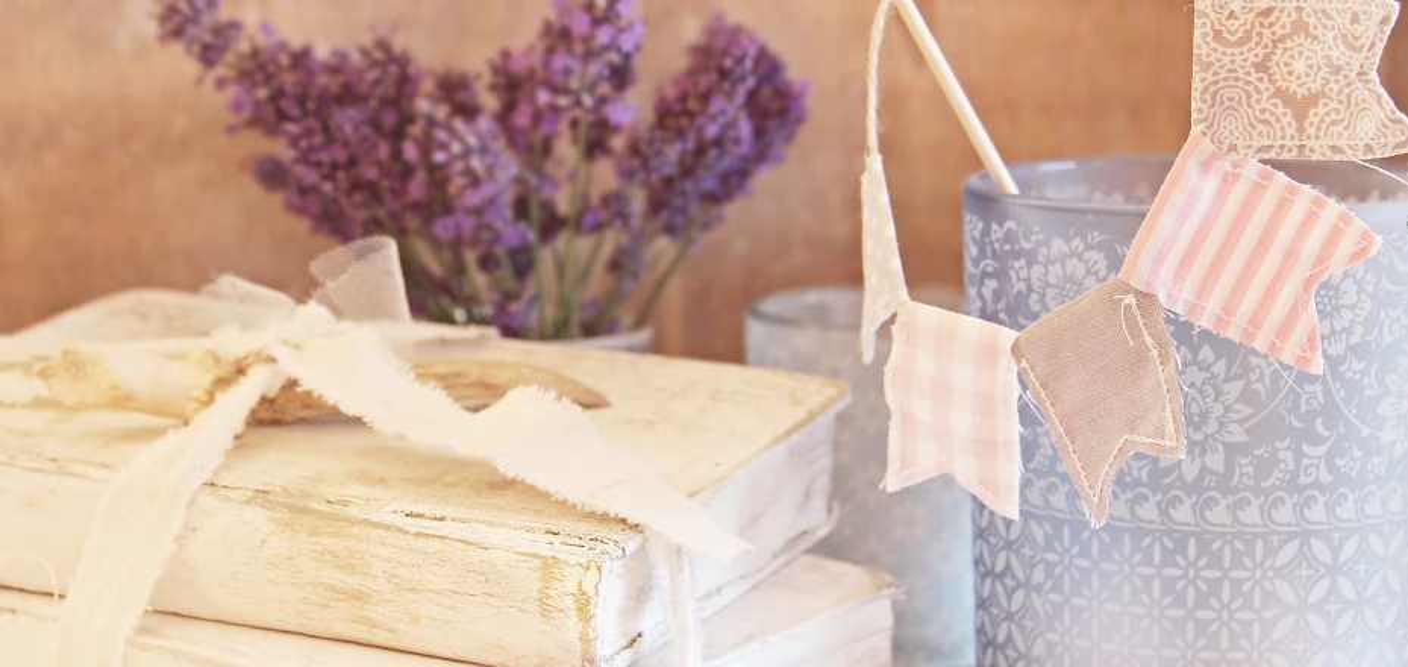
- Please report the distance between the lens and the purple lavender flower at (x=713, y=129).
- about 18.6in
